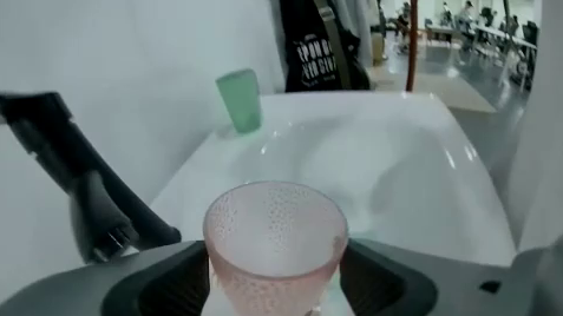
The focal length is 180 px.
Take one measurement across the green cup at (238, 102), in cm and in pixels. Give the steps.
True span ~ 5.4 cm
Endpoints: (227, 107), (259, 94)
Apparent span = sqrt((259 - 227)**2 + (107 - 94)**2) = 35 px
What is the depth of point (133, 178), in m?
0.210
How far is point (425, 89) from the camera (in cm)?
179.7
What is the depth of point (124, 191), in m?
0.124
